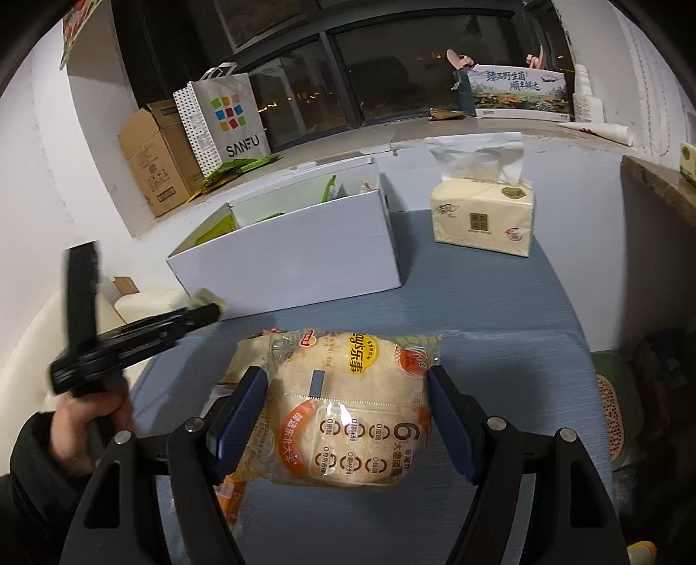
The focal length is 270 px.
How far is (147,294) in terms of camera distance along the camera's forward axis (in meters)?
0.90

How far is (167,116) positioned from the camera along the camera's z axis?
0.57m

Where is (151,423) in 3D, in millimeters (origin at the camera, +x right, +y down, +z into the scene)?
(-238, 153, 245)

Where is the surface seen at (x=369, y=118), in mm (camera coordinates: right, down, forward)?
(100, -665, 811)

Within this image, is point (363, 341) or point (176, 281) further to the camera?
point (176, 281)

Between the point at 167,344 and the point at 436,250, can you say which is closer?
the point at 167,344

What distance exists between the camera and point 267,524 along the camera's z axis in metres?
0.14

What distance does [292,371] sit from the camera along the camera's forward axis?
111 mm

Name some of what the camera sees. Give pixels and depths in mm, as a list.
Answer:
- SANFU bag (226, 117): 717 mm
- round rice-cracker packet (348, 404): 100 mm
- tissue pack (483, 217): 277 mm
- box (296, 261): 288 mm

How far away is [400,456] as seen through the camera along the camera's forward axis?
0.293ft

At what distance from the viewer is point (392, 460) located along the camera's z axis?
3.45 inches

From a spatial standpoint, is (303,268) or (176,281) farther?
(176,281)

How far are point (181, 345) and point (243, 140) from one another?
2.672 ft

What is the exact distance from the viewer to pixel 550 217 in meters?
0.37

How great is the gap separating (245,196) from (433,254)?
0.34m

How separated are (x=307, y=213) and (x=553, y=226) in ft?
1.50

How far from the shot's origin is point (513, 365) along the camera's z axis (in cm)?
18.7

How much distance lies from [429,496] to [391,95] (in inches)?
41.00
